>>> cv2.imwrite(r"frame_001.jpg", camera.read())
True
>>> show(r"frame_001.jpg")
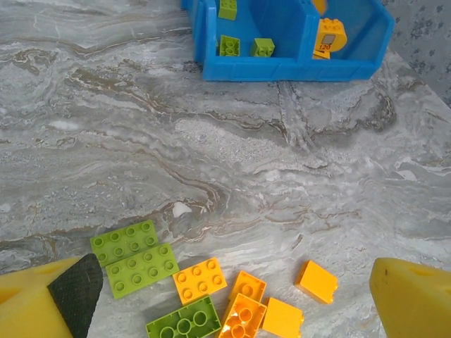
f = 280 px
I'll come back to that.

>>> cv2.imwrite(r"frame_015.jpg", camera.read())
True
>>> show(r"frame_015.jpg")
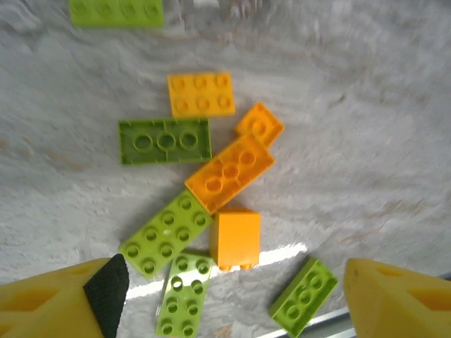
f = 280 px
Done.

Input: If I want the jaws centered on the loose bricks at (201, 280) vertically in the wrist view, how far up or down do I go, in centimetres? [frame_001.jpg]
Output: down: 14.8 cm
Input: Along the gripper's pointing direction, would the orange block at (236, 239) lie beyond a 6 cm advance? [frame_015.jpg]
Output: yes
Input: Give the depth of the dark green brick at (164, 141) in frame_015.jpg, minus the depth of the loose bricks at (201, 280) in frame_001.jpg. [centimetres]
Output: -7.8 cm
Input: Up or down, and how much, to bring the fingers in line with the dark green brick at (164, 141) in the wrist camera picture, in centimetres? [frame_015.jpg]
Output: up: 0.4 cm
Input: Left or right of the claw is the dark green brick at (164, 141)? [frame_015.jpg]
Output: left
